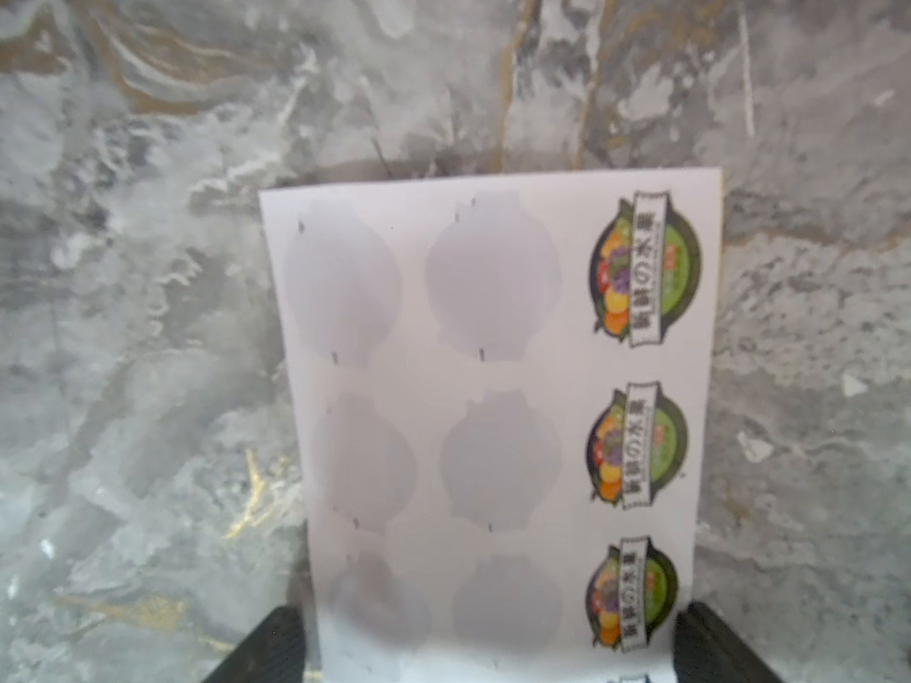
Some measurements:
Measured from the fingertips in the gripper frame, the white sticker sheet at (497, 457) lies 0 cm right, 3 cm up and 1 cm forward.
